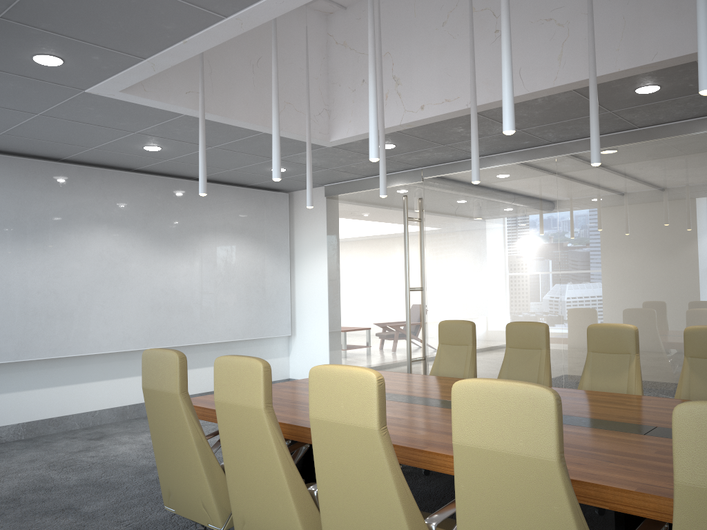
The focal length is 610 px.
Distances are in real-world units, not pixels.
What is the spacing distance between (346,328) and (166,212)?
331 cm

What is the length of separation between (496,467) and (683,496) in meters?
0.64

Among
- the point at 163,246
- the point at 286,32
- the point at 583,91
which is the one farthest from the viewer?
the point at 163,246

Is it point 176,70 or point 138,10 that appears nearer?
point 138,10

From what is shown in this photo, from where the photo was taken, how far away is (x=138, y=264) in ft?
28.0

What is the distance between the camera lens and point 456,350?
643cm

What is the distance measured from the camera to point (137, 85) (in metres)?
5.38

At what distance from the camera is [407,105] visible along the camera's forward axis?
21.1ft

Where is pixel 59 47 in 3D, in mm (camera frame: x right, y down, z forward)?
(-2065, -1531, 4303)

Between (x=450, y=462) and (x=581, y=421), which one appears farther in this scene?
(x=581, y=421)

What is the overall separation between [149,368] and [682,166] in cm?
584

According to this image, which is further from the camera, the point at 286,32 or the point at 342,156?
the point at 342,156

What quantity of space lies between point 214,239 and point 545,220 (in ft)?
16.1

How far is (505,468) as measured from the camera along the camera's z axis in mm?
2279

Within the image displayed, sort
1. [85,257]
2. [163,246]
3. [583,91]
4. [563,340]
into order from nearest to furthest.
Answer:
[583,91] < [563,340] < [85,257] < [163,246]

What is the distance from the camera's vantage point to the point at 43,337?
756cm

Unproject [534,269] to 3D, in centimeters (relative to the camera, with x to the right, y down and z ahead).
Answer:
(229, 6, 776)

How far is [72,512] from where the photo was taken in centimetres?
496

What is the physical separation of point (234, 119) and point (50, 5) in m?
2.55

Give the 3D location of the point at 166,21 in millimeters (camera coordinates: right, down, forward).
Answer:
(-1205, -1564, 3935)

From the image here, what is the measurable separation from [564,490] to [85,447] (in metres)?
6.35

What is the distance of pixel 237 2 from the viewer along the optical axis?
3.69m

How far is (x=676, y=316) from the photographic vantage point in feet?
21.9
